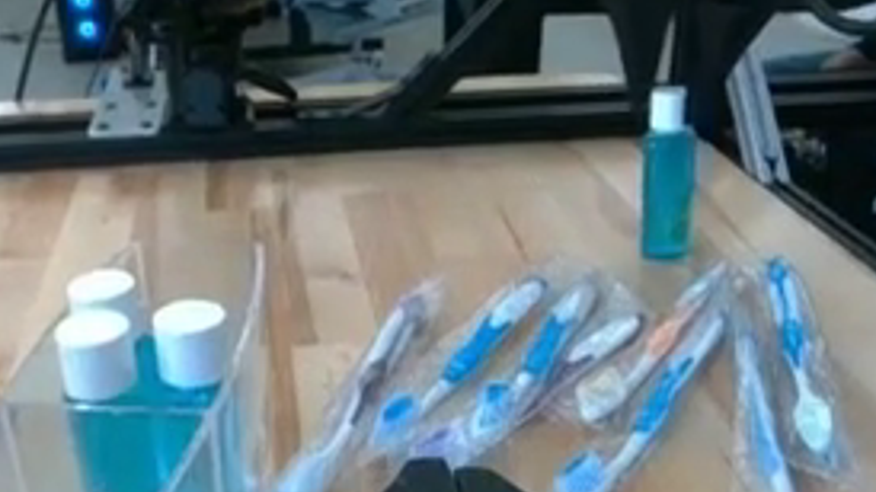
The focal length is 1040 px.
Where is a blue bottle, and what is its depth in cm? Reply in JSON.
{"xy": [672, 142], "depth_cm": 50.7}
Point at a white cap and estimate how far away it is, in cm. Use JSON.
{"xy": [190, 327], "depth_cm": 30.6}
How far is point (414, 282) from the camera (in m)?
0.512
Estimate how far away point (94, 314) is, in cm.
30.5
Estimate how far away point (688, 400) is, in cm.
41.5
